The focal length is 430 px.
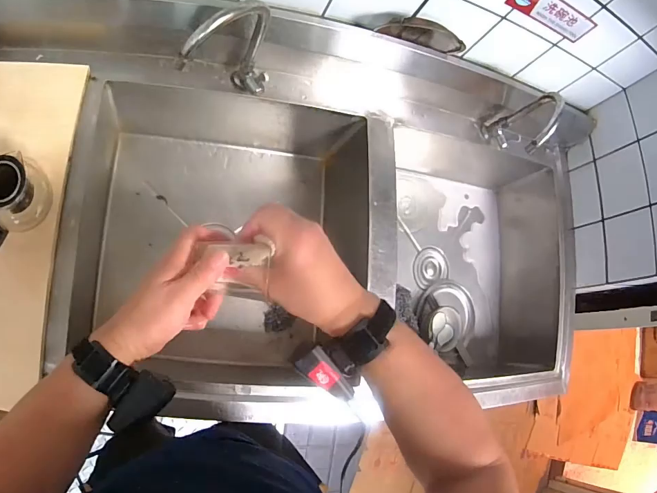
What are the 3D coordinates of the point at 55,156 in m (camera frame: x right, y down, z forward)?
(-0.420, -0.141, 0.552)

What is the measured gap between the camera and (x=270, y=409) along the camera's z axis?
4.794ft

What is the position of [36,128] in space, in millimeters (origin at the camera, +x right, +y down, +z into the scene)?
(-460, -193, 546)

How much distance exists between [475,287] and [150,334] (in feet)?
3.112

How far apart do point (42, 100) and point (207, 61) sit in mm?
307

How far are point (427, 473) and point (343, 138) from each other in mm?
696

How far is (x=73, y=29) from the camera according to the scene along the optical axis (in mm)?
607

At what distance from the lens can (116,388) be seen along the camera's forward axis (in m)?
0.333

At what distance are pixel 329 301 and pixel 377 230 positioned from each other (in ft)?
1.312

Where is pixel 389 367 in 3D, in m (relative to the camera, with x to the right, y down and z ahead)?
(0.059, 0.108, 0.373)

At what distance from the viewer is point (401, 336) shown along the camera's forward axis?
38.8 cm

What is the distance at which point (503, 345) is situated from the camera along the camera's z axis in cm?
109.1

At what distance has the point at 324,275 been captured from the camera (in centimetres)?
37.8

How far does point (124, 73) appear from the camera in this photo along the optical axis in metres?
0.644

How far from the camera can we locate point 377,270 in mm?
754

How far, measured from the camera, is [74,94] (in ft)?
1.914
